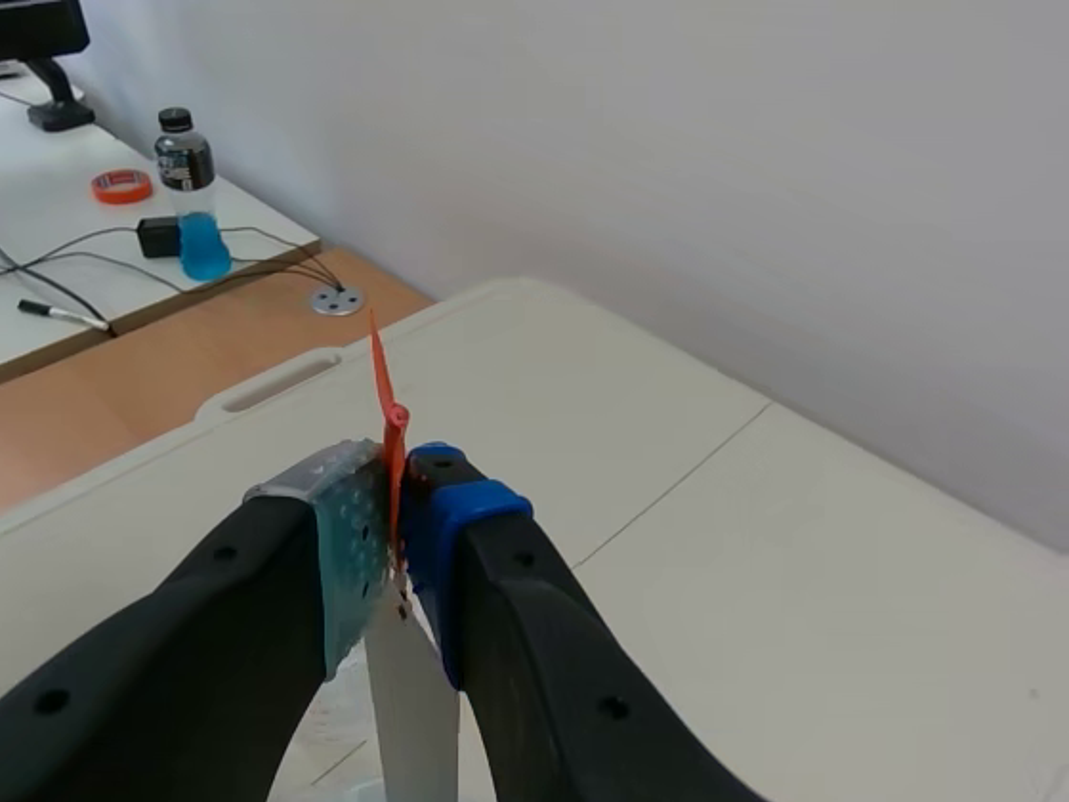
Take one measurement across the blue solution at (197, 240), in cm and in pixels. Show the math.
Physical size ≈ 9.2 cm
Endpoints: (188, 215), (213, 279)
Apparent size = sqrt((213 - 188)^2 + (279 - 215)^2) = 69 px
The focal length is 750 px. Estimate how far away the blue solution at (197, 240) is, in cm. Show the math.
Distance = focal length * physical size / apparent size = 750 * 9.2 / 69 = 100.0 cm
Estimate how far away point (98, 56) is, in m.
1.471
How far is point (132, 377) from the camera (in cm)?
92.4
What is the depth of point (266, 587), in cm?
8.9
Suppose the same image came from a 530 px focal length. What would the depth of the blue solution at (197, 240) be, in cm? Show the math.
Distance = focal length * physical size / apparent size = 530 * 9.2 / 69 = 70.7 cm
